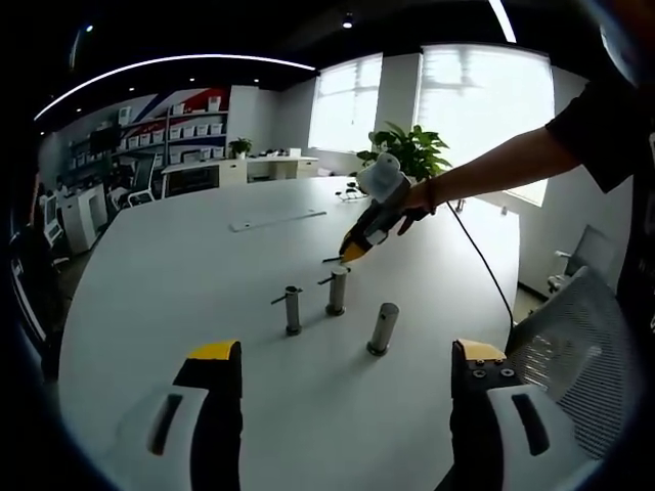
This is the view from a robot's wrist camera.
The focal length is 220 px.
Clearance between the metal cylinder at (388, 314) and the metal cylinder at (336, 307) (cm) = 6.2
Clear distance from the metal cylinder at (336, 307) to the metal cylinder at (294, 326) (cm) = 4.9
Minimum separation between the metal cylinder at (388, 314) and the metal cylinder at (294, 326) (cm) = 7.9
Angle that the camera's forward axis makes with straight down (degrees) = 64
